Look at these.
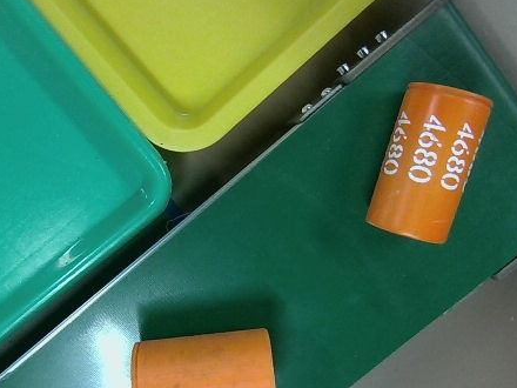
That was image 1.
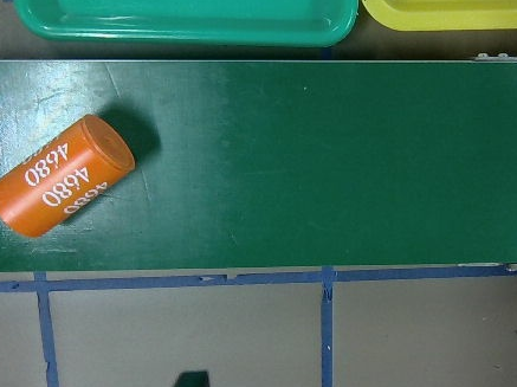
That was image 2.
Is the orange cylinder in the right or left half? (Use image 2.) left
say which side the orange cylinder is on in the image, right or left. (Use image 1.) right
